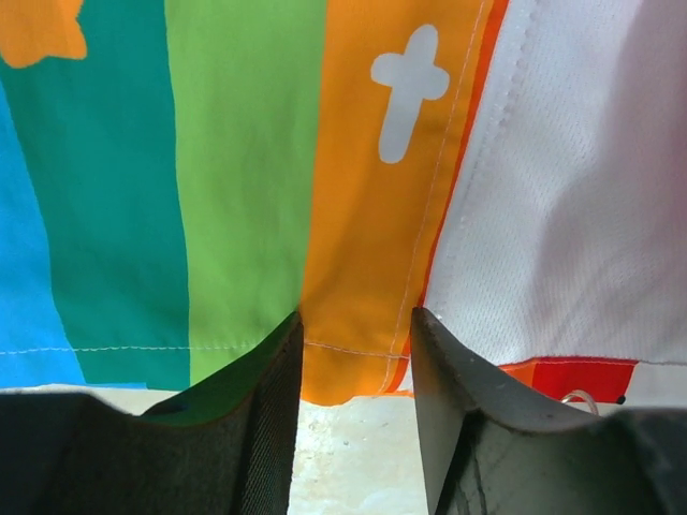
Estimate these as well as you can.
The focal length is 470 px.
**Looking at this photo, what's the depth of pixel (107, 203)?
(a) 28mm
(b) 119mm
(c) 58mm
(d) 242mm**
(b) 119mm

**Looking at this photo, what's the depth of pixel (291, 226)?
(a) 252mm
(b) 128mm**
(b) 128mm

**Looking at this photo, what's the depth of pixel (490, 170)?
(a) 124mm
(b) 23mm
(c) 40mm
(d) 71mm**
(a) 124mm

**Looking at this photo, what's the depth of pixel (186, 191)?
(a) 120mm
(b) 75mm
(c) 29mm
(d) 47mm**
(a) 120mm

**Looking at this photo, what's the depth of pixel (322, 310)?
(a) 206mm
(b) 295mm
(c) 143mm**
(c) 143mm

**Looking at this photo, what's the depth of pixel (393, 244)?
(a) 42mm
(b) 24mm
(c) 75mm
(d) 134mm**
(d) 134mm

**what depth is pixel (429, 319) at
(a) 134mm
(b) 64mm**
(a) 134mm

